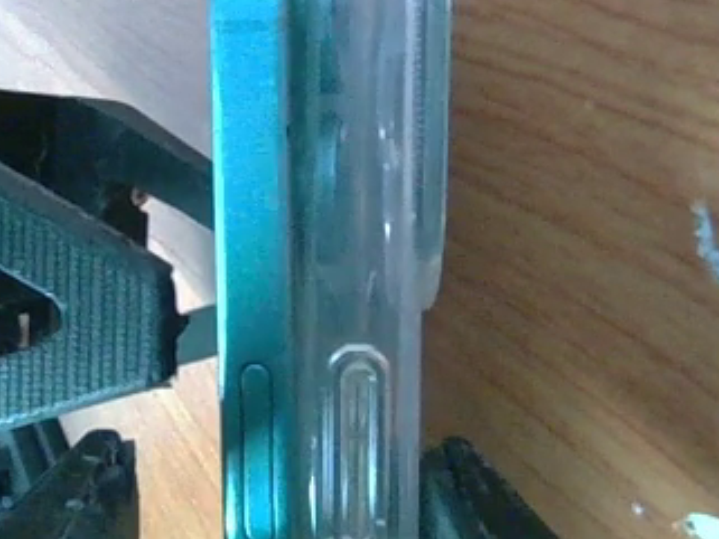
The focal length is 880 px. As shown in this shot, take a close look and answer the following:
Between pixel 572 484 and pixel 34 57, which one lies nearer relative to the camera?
pixel 572 484

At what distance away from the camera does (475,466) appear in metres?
0.084

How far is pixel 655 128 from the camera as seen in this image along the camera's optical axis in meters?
0.104

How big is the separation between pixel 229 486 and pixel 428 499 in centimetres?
1.9

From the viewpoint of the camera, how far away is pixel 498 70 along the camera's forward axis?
12.4 centimetres

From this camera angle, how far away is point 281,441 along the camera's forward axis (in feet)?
0.281

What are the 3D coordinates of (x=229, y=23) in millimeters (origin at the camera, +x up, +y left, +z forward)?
(23, 12, 78)

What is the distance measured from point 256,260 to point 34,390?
0.163ft

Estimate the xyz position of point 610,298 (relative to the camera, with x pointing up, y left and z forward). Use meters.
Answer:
(-0.003, -0.031, 0.114)

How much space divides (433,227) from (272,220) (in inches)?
0.78

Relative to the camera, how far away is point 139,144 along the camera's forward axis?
176 millimetres

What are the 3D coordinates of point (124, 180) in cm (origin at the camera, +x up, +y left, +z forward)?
(1.9, 4.9, 17.9)

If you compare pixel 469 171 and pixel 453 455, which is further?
pixel 469 171

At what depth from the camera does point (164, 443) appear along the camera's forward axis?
260mm

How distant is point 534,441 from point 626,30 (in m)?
0.058

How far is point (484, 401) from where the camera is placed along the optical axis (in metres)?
0.137

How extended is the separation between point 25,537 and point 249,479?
24 millimetres

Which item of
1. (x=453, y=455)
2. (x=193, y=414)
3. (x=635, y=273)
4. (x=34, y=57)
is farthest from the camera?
(x=34, y=57)

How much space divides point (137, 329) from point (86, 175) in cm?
8.3

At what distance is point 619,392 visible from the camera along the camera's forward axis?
0.376ft

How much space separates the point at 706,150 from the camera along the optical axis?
3.90 inches

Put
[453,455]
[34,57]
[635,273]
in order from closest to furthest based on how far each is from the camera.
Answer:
1. [453,455]
2. [635,273]
3. [34,57]
